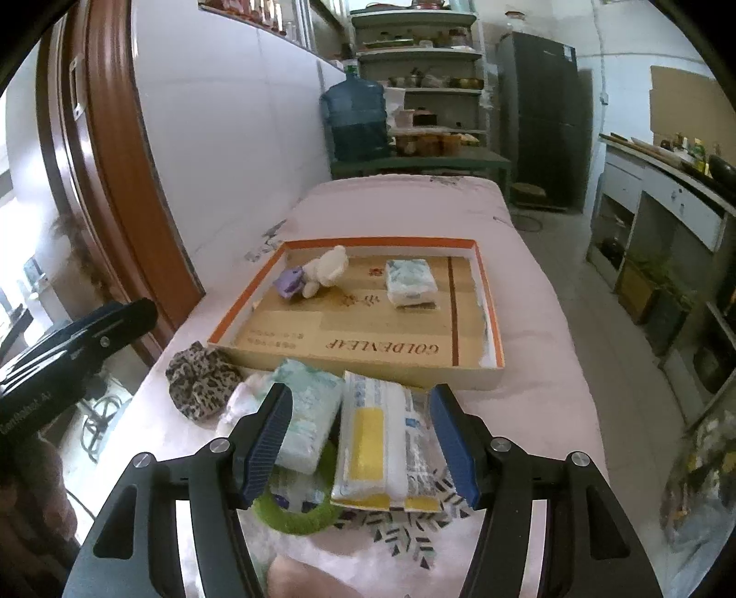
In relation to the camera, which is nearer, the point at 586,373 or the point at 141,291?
the point at 141,291

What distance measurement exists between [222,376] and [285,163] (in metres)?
0.67

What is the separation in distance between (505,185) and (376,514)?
1357 mm

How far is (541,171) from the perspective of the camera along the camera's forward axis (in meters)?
1.68

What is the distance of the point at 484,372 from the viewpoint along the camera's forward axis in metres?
0.22

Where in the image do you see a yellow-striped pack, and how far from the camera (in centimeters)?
(382, 442), 18.1 centimeters

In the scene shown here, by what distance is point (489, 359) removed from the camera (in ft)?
0.82

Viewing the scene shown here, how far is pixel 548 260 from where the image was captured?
1324 millimetres

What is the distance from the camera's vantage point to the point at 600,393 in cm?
69.1

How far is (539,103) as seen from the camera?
1.33m

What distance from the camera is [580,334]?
35.58 inches

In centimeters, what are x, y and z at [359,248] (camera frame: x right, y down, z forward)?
(-0.5, -9.9, 41.8)

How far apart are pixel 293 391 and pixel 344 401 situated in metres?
0.04

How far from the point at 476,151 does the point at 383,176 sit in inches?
32.57

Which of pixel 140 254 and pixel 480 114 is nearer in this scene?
pixel 140 254

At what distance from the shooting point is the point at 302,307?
0.35 m

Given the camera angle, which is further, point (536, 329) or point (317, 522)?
point (536, 329)

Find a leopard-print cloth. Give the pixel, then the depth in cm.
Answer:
(200,375), 25.3 cm

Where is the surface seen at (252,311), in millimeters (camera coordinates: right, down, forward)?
(-146, -4, 356)

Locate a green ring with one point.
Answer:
(299, 511)

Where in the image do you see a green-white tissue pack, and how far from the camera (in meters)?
(311, 414), 0.174 meters
